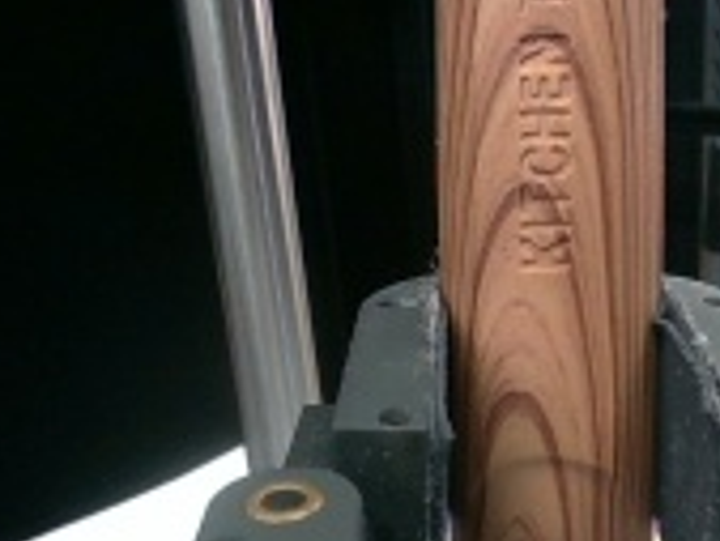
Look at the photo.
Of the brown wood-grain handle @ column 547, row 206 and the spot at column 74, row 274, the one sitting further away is the spot at column 74, row 274.
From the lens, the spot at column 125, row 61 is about 119.1 centimetres away.
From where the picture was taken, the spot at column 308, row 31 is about 131.5 centimetres away.
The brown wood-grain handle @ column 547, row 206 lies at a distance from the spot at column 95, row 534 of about 54.5 centimetres.
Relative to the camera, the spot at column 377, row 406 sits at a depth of 8.0 centimetres.
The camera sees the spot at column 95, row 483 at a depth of 126.3 centimetres.
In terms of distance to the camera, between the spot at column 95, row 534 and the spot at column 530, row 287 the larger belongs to the spot at column 95, row 534.
